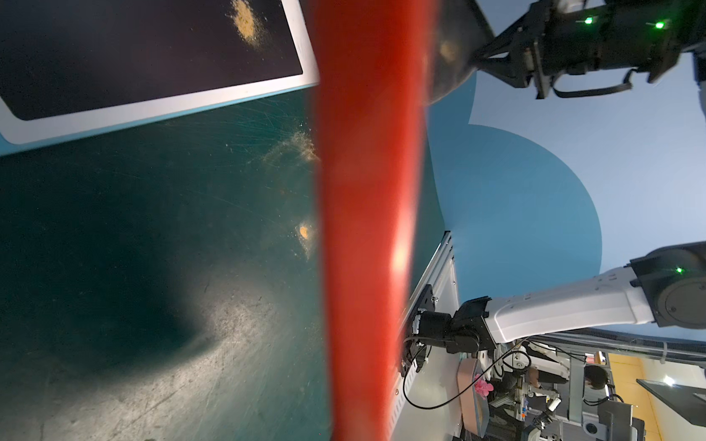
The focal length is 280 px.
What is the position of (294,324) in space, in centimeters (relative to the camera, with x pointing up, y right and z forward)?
(-10.3, -6.0, 28.6)

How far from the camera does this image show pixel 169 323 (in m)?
0.19

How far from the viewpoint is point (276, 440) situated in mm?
262

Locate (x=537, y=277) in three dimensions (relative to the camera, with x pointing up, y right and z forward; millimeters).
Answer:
(-137, 463, 691)

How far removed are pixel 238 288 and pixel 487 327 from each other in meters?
0.40

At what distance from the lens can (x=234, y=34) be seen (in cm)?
24.4

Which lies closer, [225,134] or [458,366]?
[225,134]

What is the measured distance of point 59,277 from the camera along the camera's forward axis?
151mm

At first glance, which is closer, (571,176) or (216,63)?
(216,63)

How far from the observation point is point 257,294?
0.823 feet

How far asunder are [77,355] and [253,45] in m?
0.24

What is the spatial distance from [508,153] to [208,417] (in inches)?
26.26

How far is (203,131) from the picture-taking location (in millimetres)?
219

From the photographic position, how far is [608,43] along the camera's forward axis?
293 millimetres

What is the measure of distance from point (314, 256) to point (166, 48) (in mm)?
201

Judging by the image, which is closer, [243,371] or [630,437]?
[243,371]

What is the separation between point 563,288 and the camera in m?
0.41

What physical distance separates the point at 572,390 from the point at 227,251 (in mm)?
868

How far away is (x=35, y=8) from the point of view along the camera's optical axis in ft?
0.50

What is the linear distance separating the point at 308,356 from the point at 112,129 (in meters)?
0.25

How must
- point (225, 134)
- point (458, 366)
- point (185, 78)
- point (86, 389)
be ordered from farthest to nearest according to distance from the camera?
point (458, 366) > point (225, 134) > point (185, 78) > point (86, 389)

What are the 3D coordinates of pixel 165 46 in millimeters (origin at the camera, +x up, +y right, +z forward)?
(107, -125, 201)

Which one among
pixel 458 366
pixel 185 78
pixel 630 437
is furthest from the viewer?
pixel 458 366
